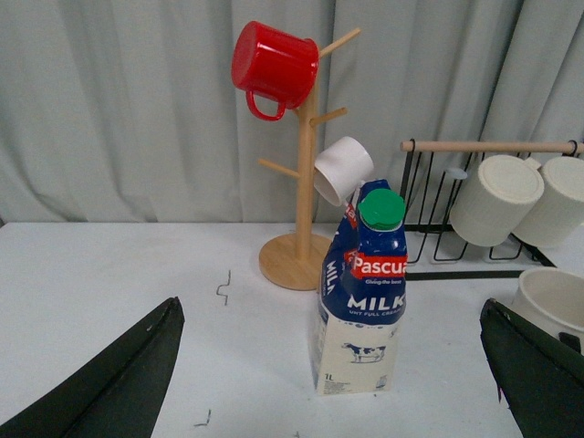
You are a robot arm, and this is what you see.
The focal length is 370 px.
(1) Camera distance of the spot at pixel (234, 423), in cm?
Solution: Approx. 33.2cm.
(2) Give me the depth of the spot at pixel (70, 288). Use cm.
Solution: Approx. 48.3cm.
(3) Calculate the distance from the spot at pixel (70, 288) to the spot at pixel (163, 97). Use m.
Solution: Approx. 0.284m.
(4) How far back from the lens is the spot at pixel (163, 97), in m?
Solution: Approx. 0.479m.
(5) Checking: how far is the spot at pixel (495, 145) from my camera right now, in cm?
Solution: Approx. 48.0cm.
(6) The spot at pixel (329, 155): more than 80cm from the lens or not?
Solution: No.
